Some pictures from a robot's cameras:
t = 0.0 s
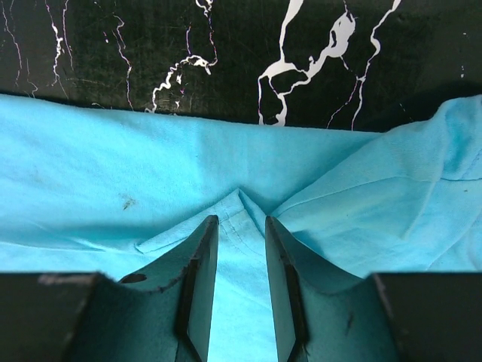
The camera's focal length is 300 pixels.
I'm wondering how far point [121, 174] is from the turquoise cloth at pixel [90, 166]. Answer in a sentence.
That's roughly 0.021 m.
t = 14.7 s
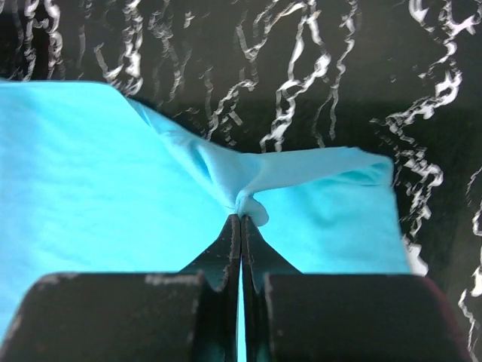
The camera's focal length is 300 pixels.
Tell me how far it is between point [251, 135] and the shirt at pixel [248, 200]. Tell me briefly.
About 0.150 m apart.
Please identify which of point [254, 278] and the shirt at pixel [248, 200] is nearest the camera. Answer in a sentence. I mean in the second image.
Point [254, 278] is in front.
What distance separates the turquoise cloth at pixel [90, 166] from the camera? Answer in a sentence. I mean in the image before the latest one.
It's about 0.189 m away.
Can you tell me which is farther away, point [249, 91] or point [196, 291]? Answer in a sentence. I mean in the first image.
My answer is point [249, 91].
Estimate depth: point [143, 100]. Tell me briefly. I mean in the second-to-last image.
Close to 0.174 m.
